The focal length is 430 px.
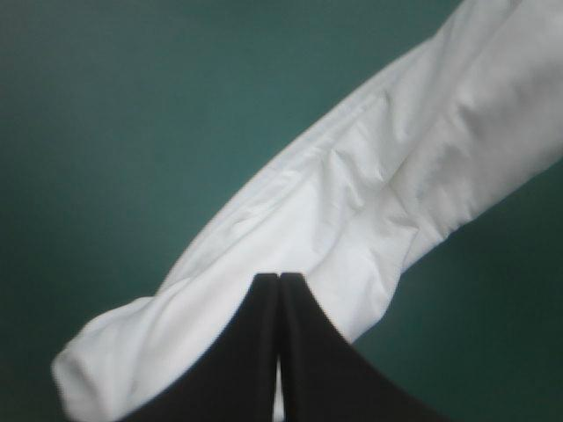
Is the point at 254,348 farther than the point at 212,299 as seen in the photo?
No

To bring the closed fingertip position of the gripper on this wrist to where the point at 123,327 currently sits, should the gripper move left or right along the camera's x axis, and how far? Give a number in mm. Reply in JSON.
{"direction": "left", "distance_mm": 109}

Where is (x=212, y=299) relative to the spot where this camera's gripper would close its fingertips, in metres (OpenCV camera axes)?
(-0.048, 0.046, 0.188)

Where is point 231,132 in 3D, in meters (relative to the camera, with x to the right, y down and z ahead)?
(-0.038, -0.047, 0.358)

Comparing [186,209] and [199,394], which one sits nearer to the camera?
[199,394]

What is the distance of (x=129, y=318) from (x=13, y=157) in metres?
0.15

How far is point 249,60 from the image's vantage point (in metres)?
0.37

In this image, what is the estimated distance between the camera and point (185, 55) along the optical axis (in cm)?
36.3

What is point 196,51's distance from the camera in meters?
0.37

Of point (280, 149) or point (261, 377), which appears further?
point (280, 149)

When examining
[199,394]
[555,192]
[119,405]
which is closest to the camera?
[199,394]

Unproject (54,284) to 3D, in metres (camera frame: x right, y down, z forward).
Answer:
(-0.158, 0.067, 0.310)

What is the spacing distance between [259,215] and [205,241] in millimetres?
46

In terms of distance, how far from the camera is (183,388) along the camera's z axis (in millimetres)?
67

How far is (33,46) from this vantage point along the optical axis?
339 mm

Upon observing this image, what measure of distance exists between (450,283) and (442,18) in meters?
0.25

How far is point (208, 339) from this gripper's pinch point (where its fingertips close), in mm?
198

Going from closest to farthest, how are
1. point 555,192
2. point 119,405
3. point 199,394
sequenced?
point 199,394
point 119,405
point 555,192

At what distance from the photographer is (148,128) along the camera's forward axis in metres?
0.35

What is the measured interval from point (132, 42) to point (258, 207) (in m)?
0.17

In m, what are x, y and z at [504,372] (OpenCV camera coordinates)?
(0.181, 0.146, 0.351)

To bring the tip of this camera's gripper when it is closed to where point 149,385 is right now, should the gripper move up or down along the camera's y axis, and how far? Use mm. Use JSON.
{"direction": "down", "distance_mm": 97}

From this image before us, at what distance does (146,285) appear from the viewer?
0.32m

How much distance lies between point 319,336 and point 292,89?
31.5 centimetres

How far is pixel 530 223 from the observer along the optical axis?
0.39 m

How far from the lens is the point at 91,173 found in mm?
331

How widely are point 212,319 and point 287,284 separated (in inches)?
8.36
